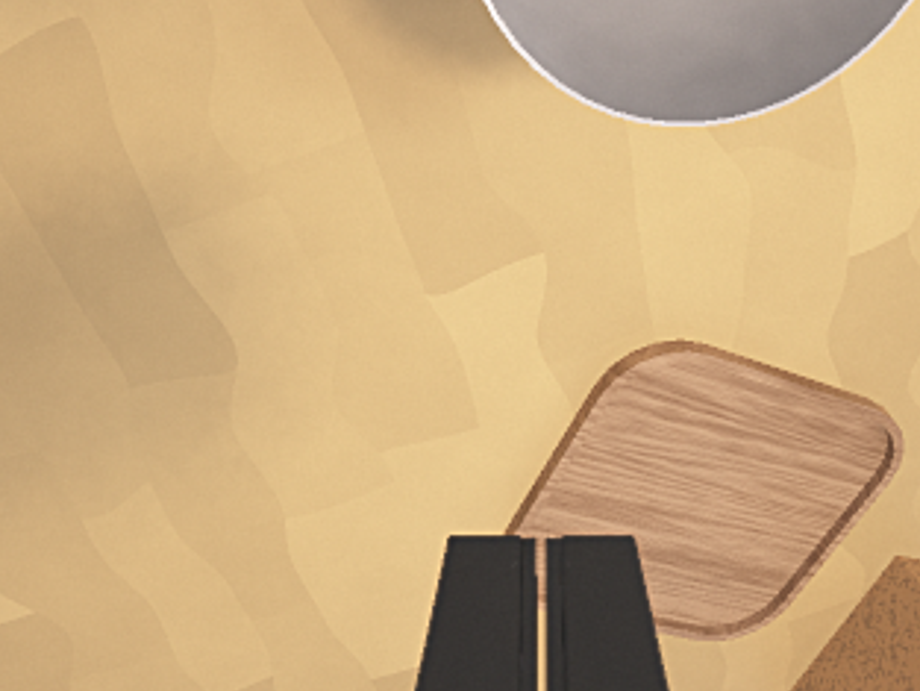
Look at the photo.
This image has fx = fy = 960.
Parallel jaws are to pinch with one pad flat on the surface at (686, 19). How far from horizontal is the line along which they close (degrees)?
1°

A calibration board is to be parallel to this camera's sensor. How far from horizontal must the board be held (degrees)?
36°

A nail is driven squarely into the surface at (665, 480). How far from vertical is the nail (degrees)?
0°

